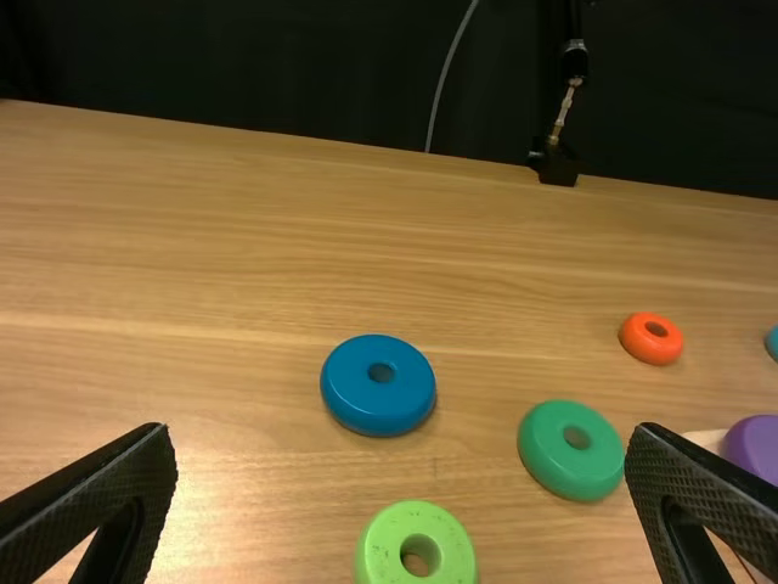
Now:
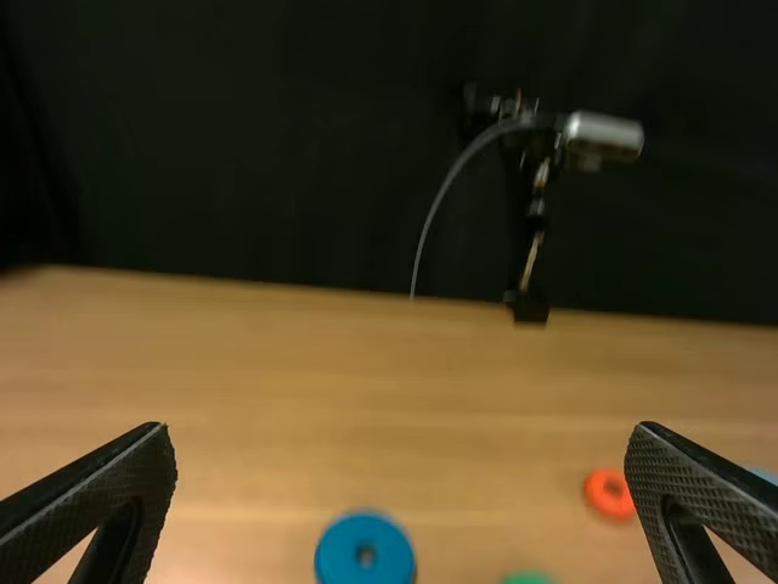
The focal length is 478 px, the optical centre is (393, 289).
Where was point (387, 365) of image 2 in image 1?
[400, 208]
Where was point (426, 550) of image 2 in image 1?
[446, 377]
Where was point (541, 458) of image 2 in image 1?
[573, 301]
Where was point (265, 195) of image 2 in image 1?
[261, 27]
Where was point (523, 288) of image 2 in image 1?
[552, 143]
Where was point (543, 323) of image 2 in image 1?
[571, 185]
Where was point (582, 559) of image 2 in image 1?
[620, 394]
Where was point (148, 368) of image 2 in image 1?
[129, 195]
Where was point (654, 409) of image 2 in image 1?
[694, 266]
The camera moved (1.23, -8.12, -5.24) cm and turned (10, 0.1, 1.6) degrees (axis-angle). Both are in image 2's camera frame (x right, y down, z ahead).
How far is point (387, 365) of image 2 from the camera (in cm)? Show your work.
In image 1: (400, 208)
Lens distortion: small
Corrected for the turn = (400, 208) rotated by (-10, -0.1, -1.6) degrees = (398, 292)
Parallax in y = 292 − 365 = -73 px
Pixels from centre = 292 − 289 = 3 px
Depth = (focal length × move down − pixels from centre × move ahead) ÷ parallax = (478 × (-8.12) − 3 × (-5.24)) ÷ (-73) = (-3881.36 − (-15.72)) ÷ (-73) = -3865.64 ÷ (-73) = 53.0 cm
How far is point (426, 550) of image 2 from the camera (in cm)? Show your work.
In image 1: (446, 377)
Lens distortion: small
Corrected for the turn = (446, 377) rotated by (-10, -0.1, -1.6) degrees = (452, 465)
Parallax in y = 465 − 550 = -85 px
Pixels from centre = 465 − 289 = 176 px
Depth = (focal length × move down − pixels from centre × move ahead) ÷ parallax = (478 × (-8.12) − 176 × (-5.24)) ÷ (-85) = (-3881.36 − (-922.24)) ÷ (-85) = -2959.12 ÷ (-85) = 34.8 cm
